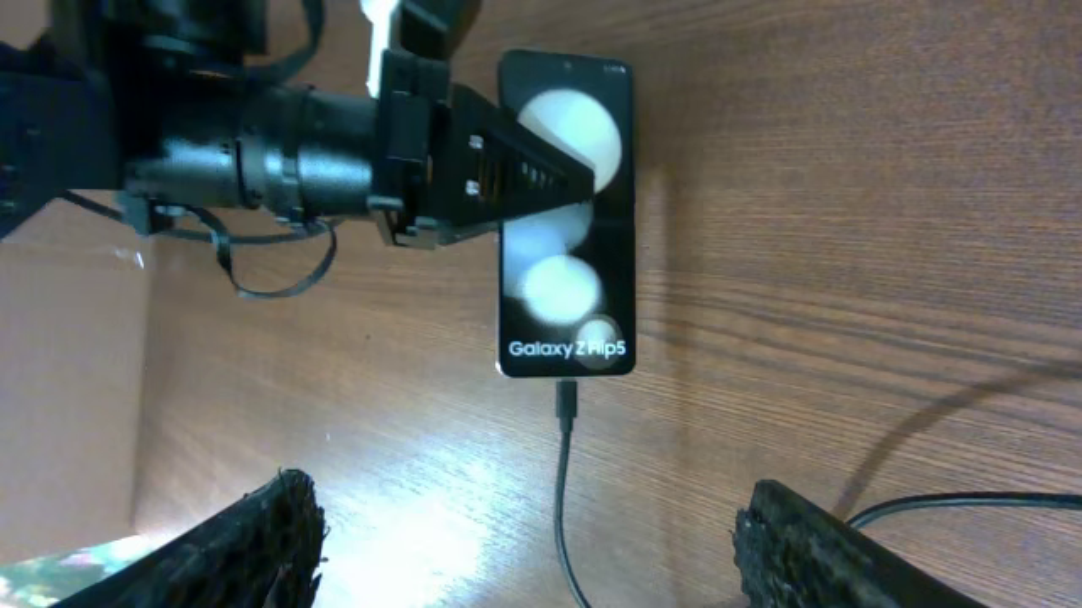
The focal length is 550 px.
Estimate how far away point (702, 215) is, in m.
0.281
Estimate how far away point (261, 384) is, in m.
0.557
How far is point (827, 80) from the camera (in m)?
0.248
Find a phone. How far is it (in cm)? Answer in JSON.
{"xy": [565, 323], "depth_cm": 26.9}
